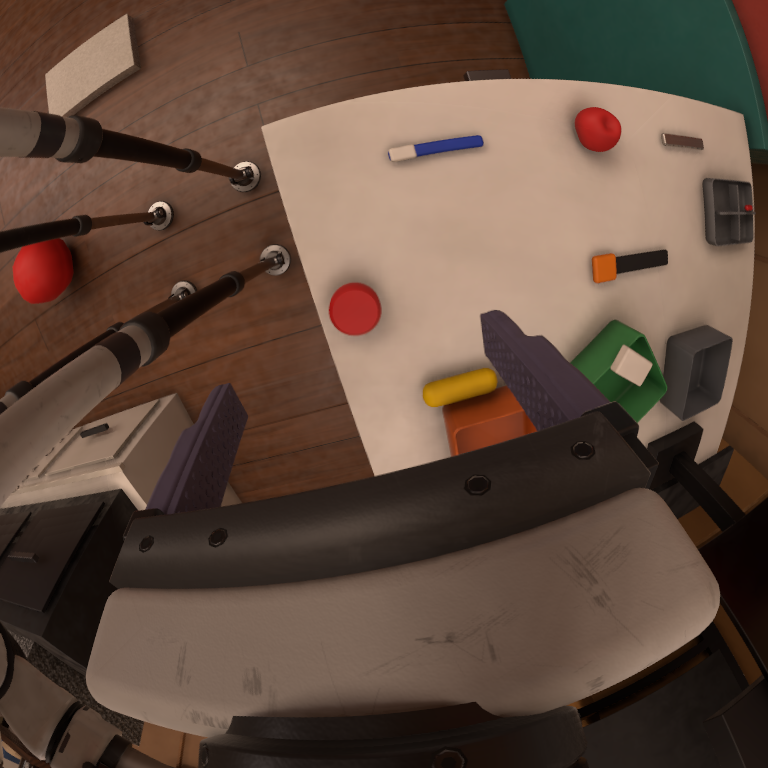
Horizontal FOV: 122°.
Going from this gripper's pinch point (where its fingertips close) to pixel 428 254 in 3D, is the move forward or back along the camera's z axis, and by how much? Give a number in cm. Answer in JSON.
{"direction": "forward", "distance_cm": 19.7}

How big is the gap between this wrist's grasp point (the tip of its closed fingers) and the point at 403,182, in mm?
251

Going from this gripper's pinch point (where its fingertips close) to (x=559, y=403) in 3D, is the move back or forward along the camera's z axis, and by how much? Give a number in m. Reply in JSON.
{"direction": "back", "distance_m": 0.064}

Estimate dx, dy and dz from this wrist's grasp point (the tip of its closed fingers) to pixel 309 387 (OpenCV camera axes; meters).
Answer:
(-0.248, 0.019, 1.083)

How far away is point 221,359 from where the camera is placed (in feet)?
3.80

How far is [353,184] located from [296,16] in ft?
3.36

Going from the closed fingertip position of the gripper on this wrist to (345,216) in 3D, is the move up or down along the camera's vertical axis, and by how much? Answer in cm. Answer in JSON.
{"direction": "up", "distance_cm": 15.7}

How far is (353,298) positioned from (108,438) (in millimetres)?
1135

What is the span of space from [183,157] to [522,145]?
0.56 metres

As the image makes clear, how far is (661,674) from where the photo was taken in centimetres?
42.9

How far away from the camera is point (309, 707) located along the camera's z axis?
0.03 metres

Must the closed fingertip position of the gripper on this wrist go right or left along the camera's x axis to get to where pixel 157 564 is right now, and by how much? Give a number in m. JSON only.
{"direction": "left", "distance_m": 0.035}

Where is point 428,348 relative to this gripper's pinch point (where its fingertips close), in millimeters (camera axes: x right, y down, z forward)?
(61, -32, 243)

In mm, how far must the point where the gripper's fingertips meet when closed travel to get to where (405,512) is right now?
100

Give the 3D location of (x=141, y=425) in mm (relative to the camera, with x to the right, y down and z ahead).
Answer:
(-818, 140, 1018)

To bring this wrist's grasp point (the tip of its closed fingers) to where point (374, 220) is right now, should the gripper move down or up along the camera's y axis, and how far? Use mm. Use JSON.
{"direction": "up", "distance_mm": 154}

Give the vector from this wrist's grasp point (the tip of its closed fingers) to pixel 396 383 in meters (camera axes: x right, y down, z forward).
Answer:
(0.026, 0.007, 0.260)

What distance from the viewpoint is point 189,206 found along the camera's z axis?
3.013 feet

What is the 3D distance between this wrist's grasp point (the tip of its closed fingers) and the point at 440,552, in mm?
109

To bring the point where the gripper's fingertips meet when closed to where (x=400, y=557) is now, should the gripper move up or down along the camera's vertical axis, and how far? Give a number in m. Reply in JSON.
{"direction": "down", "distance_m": 0.034}
